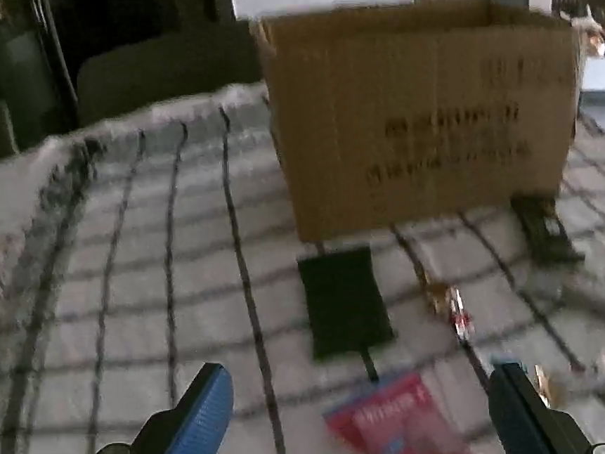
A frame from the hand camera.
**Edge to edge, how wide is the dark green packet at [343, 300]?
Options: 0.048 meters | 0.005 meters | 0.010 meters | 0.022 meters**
0.048 meters

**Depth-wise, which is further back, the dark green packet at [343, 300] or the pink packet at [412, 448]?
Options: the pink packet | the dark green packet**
the dark green packet

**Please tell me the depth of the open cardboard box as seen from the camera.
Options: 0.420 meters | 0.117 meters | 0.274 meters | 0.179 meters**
0.274 meters

